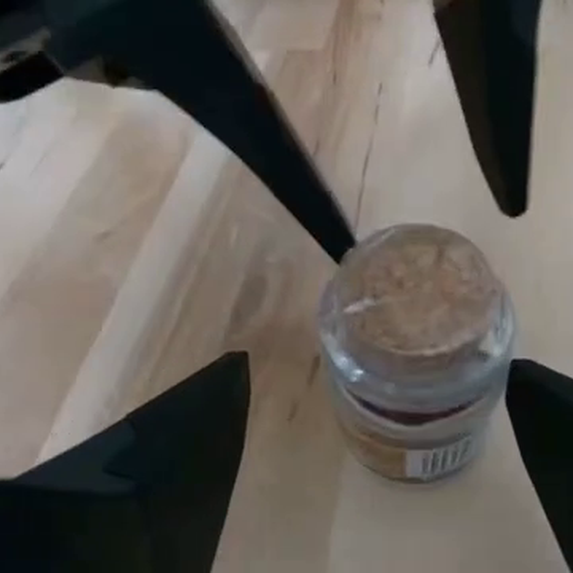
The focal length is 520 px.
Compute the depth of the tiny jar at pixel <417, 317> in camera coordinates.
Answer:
The camera is 9.4 centimetres from the tiny jar at pixel <417, 317>.
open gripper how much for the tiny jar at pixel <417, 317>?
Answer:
3.6 centimetres
